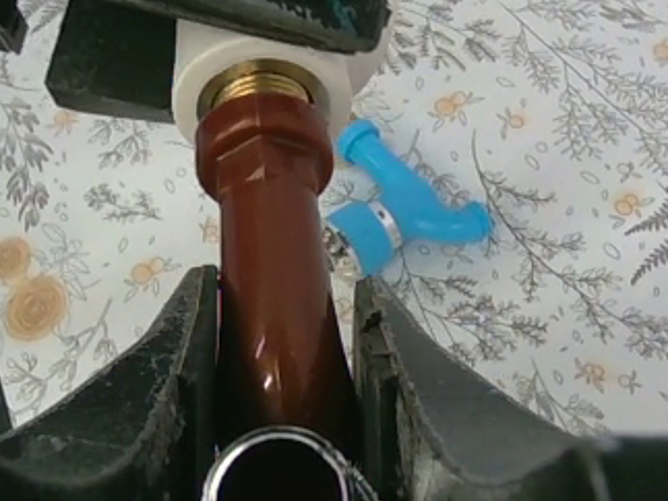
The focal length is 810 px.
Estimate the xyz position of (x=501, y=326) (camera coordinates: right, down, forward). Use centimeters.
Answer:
(8.4, 3.7, 41.4)

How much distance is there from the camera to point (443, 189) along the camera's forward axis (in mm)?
455

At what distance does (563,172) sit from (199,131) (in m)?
0.331

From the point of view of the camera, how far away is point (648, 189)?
435 millimetres

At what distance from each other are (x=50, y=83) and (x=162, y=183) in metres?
0.276

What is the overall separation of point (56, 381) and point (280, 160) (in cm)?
33.5

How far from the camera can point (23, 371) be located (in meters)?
0.444

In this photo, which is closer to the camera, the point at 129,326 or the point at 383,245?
the point at 383,245

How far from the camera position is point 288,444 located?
9.7cm

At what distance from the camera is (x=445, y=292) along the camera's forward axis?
42.6 cm

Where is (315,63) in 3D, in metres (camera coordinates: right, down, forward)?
(-0.004, -0.037, 0.160)

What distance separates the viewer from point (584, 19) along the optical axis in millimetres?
493

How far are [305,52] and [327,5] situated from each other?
0.035 ft

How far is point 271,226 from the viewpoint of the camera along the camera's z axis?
136 mm

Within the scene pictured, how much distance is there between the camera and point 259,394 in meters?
0.119

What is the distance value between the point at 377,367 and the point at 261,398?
0.023 m

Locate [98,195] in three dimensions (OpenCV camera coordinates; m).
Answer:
(-0.144, -0.034, 0.490)

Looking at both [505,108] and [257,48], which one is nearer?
[257,48]

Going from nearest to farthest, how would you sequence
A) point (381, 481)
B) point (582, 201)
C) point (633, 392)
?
point (381, 481) → point (633, 392) → point (582, 201)

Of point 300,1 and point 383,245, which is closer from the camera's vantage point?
point 300,1

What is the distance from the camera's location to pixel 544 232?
1.420ft

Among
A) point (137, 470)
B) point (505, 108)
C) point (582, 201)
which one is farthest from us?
point (505, 108)
